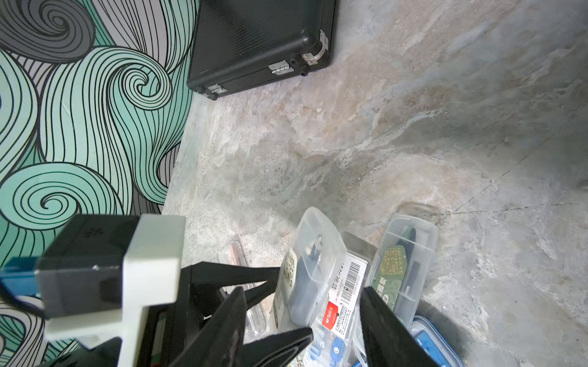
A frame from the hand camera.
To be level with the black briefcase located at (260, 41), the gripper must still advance 281 mm.
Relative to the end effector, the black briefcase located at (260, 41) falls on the left.
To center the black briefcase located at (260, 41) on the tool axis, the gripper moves 56 mm to the left and 123 mm up.
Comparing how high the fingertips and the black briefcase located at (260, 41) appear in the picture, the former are lower.
